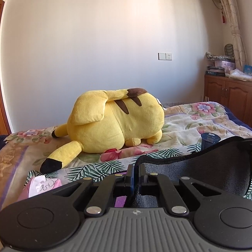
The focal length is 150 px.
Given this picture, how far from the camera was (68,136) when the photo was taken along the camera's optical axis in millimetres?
656

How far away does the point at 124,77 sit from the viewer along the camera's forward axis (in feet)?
4.832

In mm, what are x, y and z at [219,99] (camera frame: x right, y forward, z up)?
(1096, 1443, 334)

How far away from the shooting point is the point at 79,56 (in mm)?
1298

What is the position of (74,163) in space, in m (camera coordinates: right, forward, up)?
(-0.173, 0.449, -0.120)

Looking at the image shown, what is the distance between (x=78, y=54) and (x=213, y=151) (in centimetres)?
147.2

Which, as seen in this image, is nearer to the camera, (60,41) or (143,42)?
(60,41)

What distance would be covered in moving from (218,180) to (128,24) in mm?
1590

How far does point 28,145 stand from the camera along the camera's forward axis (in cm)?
56.2

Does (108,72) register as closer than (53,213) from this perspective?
No

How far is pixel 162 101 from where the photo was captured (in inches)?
64.83

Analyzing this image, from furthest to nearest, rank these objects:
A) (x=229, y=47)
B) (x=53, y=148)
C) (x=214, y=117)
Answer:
(x=229, y=47) → (x=214, y=117) → (x=53, y=148)

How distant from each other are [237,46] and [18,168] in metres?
2.159

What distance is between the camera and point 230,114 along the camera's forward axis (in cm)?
79.1

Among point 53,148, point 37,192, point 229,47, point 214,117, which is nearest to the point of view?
point 37,192

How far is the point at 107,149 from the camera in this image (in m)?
0.507

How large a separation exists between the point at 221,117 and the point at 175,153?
0.539 meters

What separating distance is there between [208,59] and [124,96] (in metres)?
1.626

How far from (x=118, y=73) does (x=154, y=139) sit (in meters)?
1.078

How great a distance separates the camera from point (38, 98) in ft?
4.455

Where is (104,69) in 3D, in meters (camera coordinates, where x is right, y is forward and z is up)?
(-0.231, 1.404, 0.579)

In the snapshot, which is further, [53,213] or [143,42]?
[143,42]

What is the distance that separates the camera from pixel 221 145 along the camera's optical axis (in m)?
0.214
